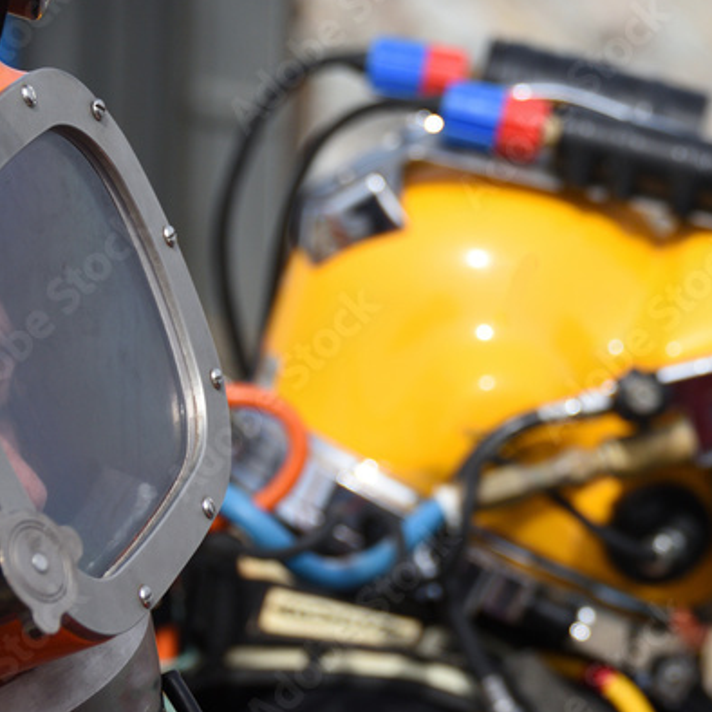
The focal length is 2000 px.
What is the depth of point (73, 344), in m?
0.924
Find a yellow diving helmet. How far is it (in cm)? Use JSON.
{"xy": [539, 327], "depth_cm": 125.8}
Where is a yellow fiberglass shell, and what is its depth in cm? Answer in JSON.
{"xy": [499, 340], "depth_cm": 125.0}
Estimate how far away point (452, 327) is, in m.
1.260
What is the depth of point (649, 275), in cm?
128.7
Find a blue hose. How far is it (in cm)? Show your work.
Pixel: (327, 564)
Opposite edges: (223, 515), (438, 530)
Span in pixels = sqrt((438 - 223)^2 + (530 - 515)^2) = 216 px
True span ≈ 12.7 cm
Distance = focal length * true span / span in pixels = 2000 * 12.7 / 216 = 117.6 cm
